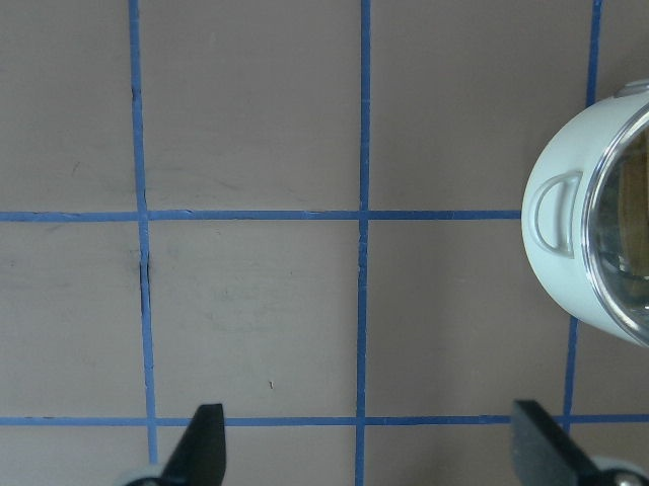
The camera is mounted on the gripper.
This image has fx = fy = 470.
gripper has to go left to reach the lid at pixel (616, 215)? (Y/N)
N

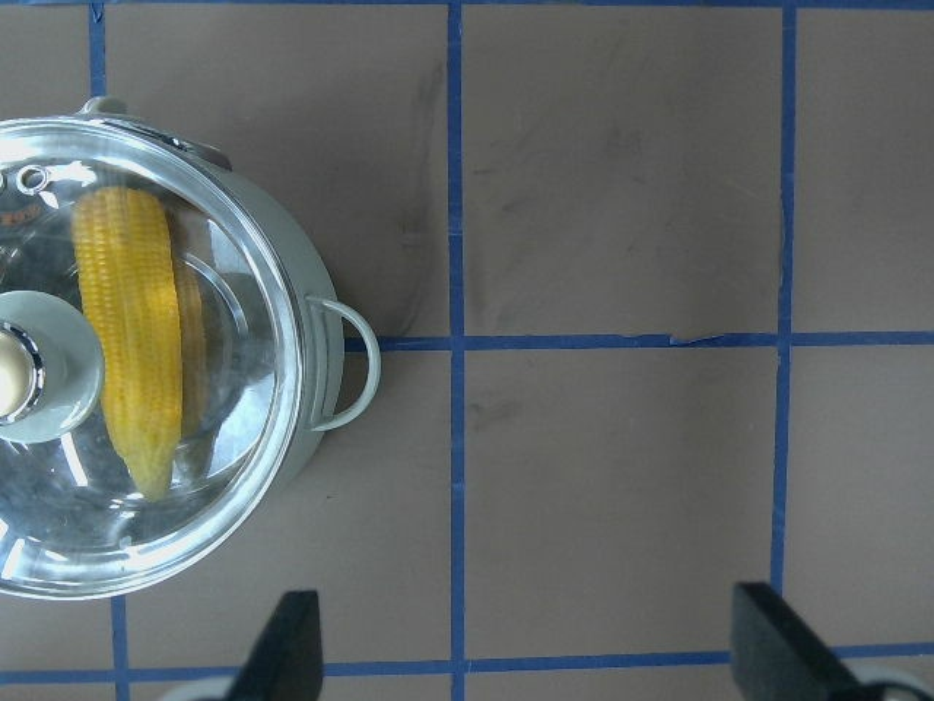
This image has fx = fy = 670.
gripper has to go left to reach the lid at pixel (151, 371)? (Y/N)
Y

